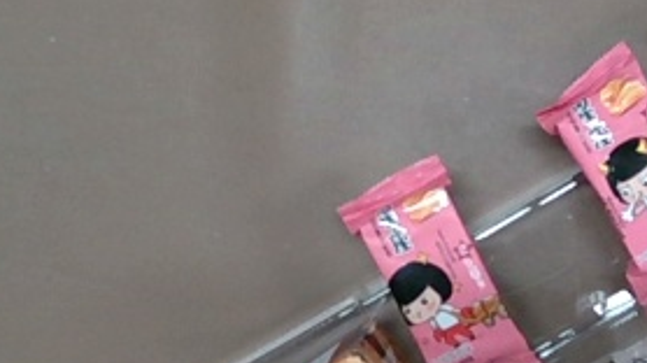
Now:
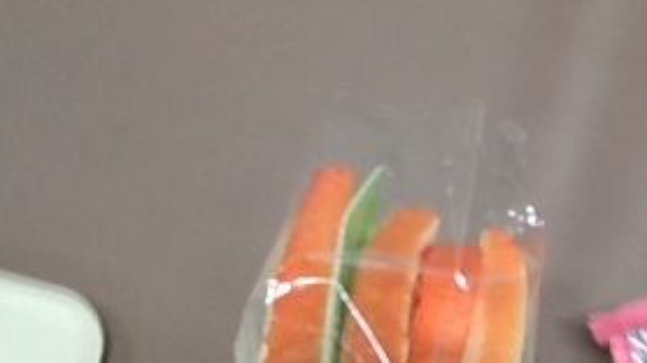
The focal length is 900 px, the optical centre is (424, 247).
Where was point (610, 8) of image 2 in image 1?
out of view
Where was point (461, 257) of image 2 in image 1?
moved
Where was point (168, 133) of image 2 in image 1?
out of view
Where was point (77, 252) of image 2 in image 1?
out of view
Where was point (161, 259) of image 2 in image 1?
out of view
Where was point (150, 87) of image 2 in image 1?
out of view
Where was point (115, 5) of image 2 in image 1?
out of view
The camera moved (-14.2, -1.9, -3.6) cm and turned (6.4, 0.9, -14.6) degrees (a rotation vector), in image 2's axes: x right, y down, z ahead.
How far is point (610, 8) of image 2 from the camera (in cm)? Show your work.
In image 1: out of view, so can't triangulate
Depth by eye ~ 56.4 cm
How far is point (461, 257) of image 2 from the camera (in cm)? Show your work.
In image 1: it moved, so can't triangulate
Depth by eye ~ 14.9 cm
